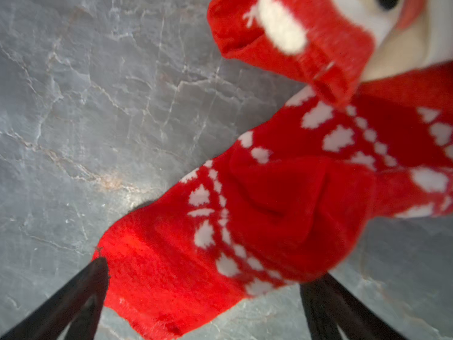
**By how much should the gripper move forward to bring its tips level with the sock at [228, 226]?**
~1.2 centimeters

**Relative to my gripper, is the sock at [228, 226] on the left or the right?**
right

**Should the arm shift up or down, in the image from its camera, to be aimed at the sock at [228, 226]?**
up

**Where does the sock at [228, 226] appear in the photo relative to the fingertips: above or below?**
above

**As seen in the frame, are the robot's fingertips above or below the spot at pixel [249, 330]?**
above

